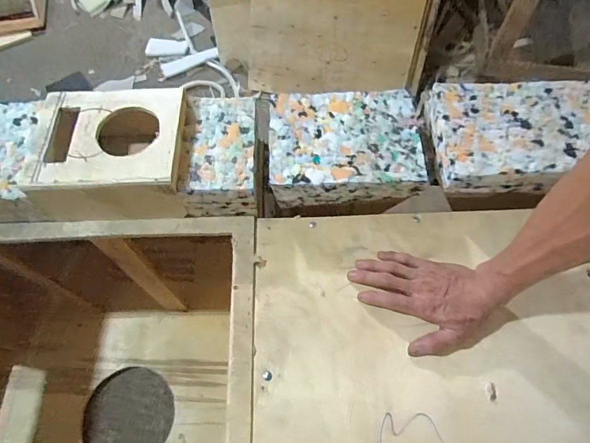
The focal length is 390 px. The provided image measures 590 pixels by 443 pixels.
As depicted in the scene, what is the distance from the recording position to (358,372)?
499 millimetres

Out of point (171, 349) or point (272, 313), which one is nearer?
point (272, 313)

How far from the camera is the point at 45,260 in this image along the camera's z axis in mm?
878

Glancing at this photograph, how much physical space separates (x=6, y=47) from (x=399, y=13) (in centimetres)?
147.7

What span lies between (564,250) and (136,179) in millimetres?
493

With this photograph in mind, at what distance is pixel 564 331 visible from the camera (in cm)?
50.7

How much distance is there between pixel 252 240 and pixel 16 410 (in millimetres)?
767

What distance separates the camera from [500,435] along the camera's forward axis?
17.86 inches

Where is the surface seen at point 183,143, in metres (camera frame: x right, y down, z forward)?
(-0.161, -0.112, 0.563)

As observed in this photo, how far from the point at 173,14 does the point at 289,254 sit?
1.496m

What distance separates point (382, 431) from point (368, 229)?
0.267 metres

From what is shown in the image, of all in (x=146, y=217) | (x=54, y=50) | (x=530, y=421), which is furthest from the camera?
(x=54, y=50)

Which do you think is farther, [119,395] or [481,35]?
[481,35]

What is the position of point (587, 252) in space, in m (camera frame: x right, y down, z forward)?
(0.273, 0.029, 0.363)

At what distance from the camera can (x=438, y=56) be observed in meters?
1.306

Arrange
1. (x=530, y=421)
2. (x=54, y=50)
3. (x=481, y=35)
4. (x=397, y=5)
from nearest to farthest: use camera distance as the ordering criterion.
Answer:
1. (x=530, y=421)
2. (x=397, y=5)
3. (x=481, y=35)
4. (x=54, y=50)

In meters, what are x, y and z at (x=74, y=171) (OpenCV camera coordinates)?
(-0.293, -0.066, 0.518)

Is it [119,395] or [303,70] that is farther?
[303,70]

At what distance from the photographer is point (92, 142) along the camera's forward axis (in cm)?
53.7

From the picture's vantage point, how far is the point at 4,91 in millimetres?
1450

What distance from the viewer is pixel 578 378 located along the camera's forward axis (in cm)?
48.2

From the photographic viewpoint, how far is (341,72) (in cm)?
127.4

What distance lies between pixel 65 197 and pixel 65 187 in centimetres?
2.7
